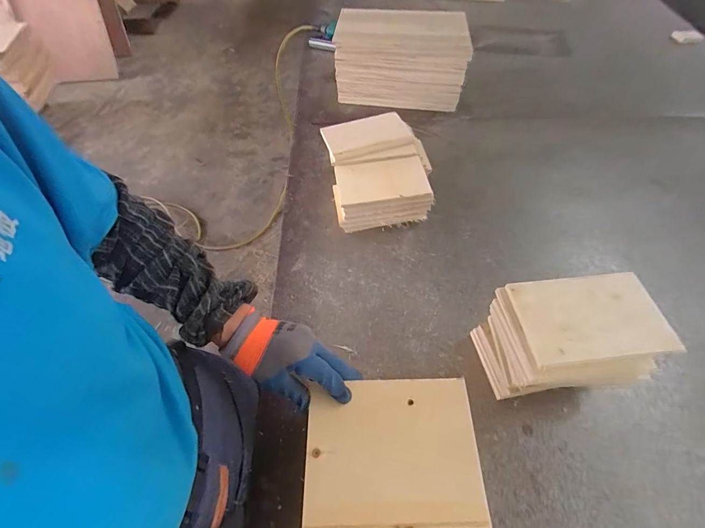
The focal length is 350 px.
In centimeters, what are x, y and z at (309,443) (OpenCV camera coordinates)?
(-5.2, 21.7, 42.5)

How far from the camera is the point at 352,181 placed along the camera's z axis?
0.76 meters

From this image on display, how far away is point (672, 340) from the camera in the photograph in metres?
0.44

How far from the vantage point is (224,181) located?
6.698 feet

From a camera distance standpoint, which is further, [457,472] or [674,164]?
[674,164]

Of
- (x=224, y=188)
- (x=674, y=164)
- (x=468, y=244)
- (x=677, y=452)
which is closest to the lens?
(x=677, y=452)

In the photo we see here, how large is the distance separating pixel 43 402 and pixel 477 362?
559 millimetres

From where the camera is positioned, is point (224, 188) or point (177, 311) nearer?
point (177, 311)

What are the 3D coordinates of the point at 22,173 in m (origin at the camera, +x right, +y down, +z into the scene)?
(-0.233, -0.064, 0.250)

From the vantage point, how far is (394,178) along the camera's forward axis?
28.21 inches

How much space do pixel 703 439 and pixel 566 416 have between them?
20.4cm

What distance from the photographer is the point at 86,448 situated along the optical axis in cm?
22.9

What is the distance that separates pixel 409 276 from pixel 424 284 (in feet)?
0.11

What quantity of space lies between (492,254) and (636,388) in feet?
1.06

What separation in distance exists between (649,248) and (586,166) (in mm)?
282

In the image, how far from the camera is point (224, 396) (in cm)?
46.8

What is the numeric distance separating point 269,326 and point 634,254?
0.74 meters

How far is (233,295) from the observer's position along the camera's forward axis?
0.44 meters

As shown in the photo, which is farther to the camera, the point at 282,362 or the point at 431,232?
the point at 431,232

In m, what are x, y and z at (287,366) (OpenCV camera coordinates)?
(-0.079, 0.124, 0.426)

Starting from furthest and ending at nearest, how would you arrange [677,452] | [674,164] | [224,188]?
1. [224,188]
2. [674,164]
3. [677,452]

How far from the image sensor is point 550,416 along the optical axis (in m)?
0.55

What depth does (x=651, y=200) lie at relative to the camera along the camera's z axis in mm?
820
